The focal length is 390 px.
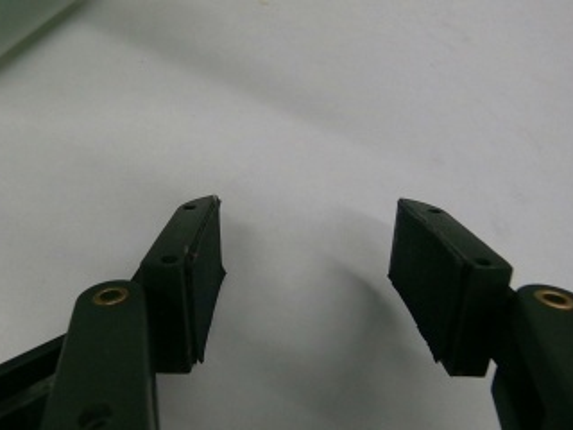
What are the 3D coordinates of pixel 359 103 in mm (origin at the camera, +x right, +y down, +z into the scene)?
(29, -45, 157)

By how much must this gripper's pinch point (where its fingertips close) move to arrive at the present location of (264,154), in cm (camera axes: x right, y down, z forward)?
(-1.3, -2.7, 2.0)

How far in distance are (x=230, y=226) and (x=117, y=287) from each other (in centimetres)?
5.3

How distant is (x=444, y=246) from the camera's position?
0.244 ft

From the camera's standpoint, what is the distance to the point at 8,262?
96mm

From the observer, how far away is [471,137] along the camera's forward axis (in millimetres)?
160

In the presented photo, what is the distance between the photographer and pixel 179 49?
0.152 meters

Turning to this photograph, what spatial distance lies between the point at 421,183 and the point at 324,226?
0.142 feet

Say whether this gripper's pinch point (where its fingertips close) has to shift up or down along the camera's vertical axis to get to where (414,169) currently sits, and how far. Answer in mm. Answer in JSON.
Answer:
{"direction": "up", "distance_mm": 23}

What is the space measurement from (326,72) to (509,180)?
0.083 m

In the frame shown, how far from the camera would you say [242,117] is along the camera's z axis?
0.140m

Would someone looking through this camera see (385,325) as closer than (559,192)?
Yes

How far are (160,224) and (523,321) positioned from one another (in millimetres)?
89

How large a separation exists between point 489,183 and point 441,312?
91 millimetres

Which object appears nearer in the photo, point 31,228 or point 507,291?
point 507,291

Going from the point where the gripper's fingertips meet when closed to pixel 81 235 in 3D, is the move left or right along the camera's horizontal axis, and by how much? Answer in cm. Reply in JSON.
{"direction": "left", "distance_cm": 6.1}

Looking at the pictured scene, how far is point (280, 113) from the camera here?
14.5cm

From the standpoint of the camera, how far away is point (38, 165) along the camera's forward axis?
112 millimetres

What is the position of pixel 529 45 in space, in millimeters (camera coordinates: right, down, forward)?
(128, -90, 209)

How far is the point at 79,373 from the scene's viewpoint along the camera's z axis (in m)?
0.047

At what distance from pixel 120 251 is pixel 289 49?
0.111 metres

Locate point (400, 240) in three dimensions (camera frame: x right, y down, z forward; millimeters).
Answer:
(27, 6, 93)

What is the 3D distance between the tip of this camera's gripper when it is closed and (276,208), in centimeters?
1.5

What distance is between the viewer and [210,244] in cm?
8.1

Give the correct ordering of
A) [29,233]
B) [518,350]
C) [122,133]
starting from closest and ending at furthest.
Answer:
[518,350], [29,233], [122,133]

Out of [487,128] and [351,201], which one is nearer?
[351,201]

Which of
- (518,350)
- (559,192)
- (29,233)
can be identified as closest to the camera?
(518,350)
